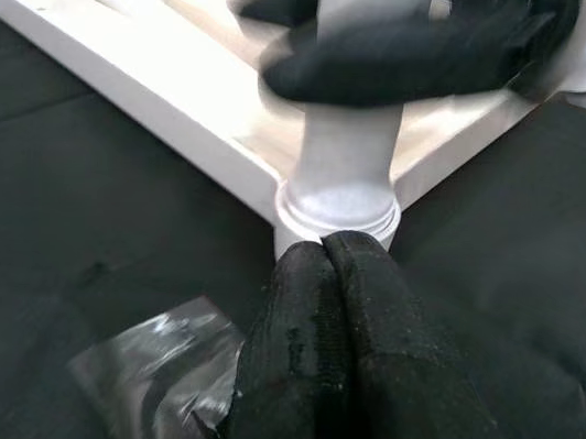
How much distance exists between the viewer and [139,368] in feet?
0.565

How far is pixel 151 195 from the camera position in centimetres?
25.0

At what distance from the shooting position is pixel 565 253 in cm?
24.2

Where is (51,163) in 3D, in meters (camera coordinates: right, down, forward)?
(-0.145, -0.034, 0.267)

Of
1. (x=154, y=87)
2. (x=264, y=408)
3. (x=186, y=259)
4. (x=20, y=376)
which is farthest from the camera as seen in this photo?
(x=154, y=87)

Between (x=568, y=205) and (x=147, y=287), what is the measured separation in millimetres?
255

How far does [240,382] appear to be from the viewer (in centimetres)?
6.3

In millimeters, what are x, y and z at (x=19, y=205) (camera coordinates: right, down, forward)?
(-146, -8, 239)

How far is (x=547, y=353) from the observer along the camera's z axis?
0.631 feet

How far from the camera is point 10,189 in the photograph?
24.8cm

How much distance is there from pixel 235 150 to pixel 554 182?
218mm

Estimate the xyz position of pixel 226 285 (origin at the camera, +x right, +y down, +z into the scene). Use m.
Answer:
(-0.030, 0.030, 0.205)

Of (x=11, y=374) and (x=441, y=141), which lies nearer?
(x=11, y=374)

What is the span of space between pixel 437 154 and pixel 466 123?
0.037 m

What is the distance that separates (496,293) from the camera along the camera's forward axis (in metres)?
0.216

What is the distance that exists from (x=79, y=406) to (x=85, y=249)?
0.268ft

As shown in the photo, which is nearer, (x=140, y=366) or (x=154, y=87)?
(x=140, y=366)

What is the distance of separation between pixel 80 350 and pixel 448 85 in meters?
0.163

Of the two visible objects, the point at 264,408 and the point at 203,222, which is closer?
the point at 264,408

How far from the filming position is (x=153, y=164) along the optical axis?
270 millimetres

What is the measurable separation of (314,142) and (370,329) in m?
0.114

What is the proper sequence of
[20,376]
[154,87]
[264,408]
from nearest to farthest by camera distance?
[264,408]
[20,376]
[154,87]

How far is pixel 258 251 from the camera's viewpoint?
222mm
